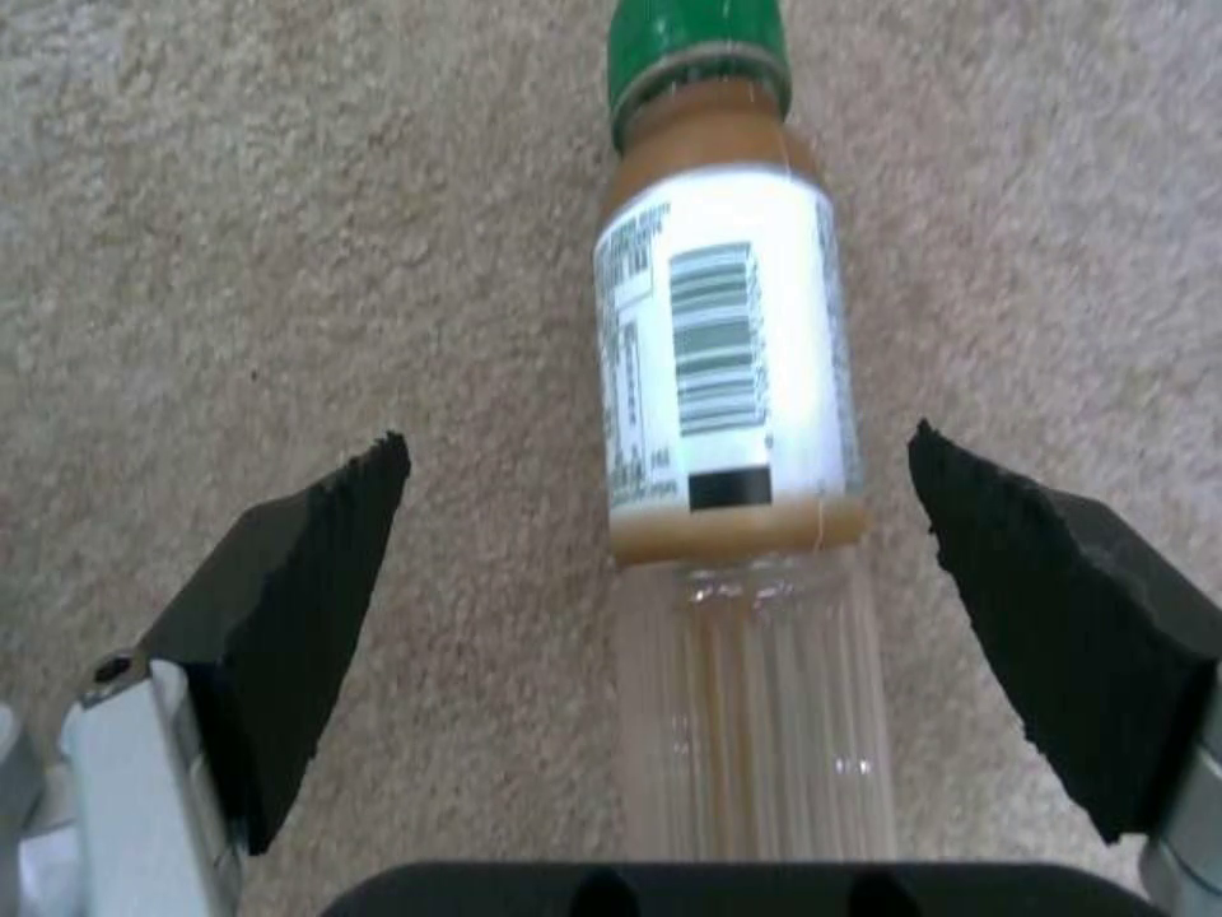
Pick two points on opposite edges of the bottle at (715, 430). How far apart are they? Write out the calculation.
True size ≈ 4.5 cm
Edges: (606, 438), (854, 422)
Size in the image = √((854 − 606)² + (438 − 422)²) = 249 px
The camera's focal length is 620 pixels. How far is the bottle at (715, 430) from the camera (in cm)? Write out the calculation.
Distance = focal length × true size ÷ size in the image = 620 × 4.5 ÷ 249 = 11.2 cm
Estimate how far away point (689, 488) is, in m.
0.107
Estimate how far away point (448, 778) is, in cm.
14.3
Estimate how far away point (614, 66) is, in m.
0.131
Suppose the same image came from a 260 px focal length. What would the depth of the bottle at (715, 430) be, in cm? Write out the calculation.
Distance = focal length × true size ÷ size in the image = 260 × 4.5 ÷ 249 = 4.7 cm
